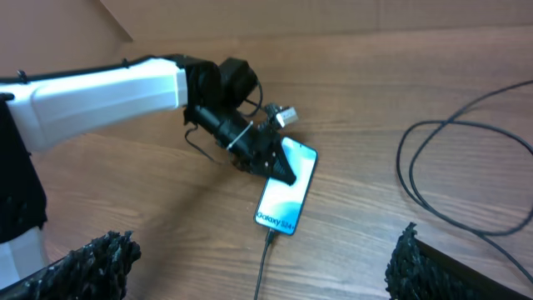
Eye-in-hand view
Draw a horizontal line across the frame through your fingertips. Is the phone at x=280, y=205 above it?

Yes.

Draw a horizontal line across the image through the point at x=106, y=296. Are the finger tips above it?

Yes.

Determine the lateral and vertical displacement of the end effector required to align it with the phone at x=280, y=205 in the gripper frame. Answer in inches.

It's 1.0 inches to the right and 8.3 inches down in the gripper's frame.

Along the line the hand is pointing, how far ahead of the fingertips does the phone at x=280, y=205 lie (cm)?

31.3 centimetres or so.

